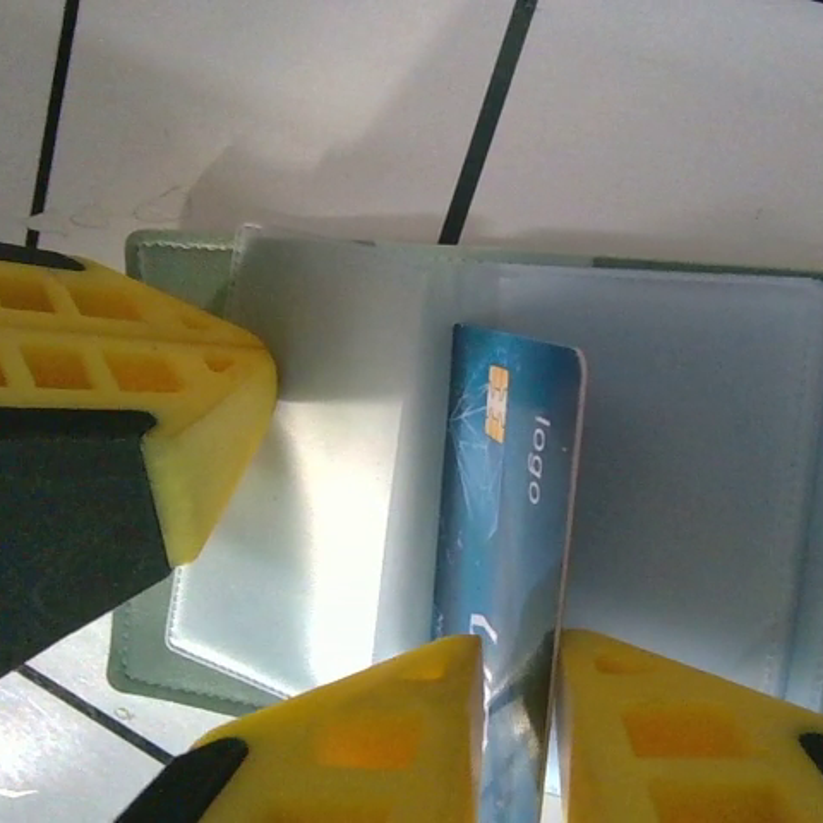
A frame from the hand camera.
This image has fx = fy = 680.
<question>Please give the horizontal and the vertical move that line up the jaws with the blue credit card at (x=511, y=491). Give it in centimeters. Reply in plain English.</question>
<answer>Slide 0.1 cm to the left and 1.8 cm up.</answer>
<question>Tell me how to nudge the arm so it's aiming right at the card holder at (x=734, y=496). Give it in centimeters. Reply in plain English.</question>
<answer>Go 3.6 cm to the right and 1.1 cm up.</answer>
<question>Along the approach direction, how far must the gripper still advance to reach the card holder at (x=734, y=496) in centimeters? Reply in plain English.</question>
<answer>The card holder at (x=734, y=496): 2.6 cm.</answer>
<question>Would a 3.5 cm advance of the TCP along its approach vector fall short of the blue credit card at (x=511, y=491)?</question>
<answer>no</answer>
